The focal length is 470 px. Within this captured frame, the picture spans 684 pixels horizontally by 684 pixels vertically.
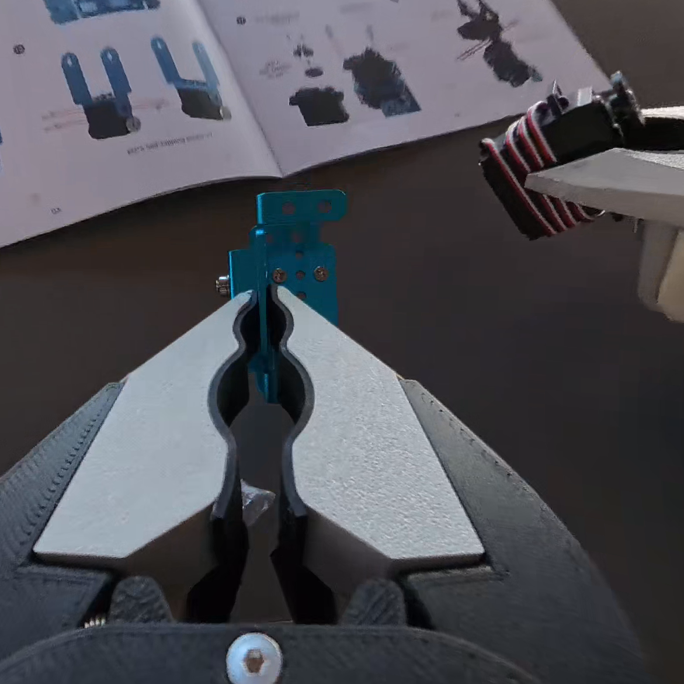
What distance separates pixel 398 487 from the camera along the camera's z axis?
0.251ft

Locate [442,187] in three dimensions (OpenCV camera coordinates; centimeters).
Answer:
(4.7, -7.7, 24.4)

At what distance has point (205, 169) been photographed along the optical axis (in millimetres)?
200

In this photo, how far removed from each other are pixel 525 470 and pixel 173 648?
0.18 metres

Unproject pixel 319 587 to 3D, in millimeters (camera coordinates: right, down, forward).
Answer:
(-10, 87, 169)

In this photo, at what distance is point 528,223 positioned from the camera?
0.20 metres

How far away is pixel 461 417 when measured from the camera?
208mm

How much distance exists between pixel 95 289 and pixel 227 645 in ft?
0.55

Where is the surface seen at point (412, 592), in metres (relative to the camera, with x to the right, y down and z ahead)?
(0.008, 0.032, 0.063)

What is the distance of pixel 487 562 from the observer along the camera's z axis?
6.8 centimetres

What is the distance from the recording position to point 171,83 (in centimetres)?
20.7

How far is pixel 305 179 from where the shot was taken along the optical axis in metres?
0.23

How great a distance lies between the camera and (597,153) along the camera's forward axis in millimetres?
182

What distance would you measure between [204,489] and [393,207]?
0.19m

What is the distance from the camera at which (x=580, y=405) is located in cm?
22.5
